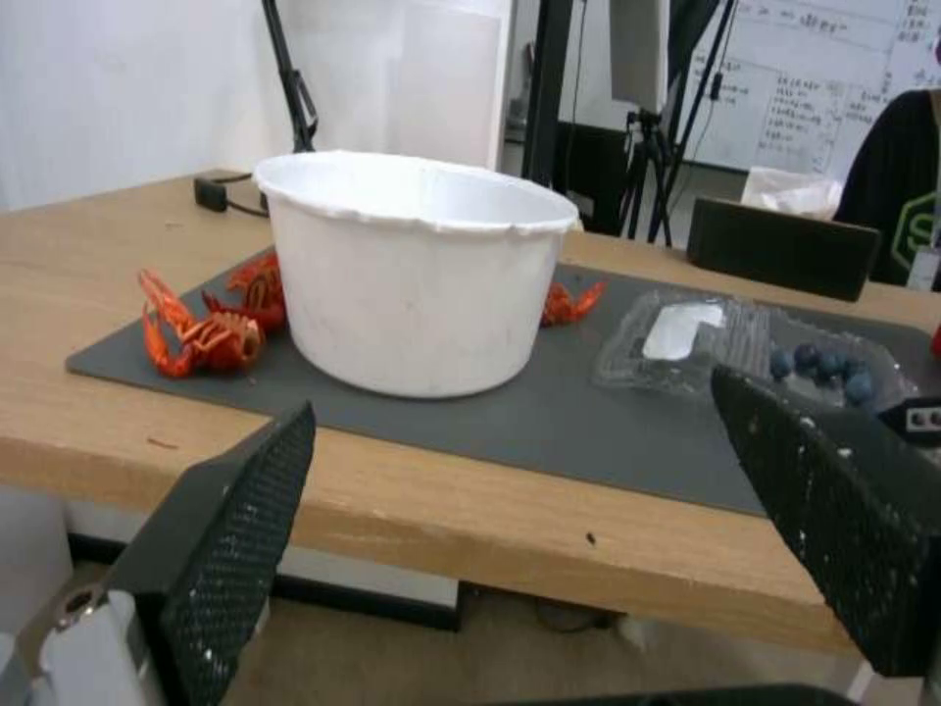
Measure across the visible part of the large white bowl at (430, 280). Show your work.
True size ≈ 17.3 cm
Edges: (278, 255), (543, 299)
Size in the image = √((543 − 278)² + (299 − 255)²) = 269 px
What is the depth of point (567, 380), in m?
0.35
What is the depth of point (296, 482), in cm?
10.5
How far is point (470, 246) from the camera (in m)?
0.27
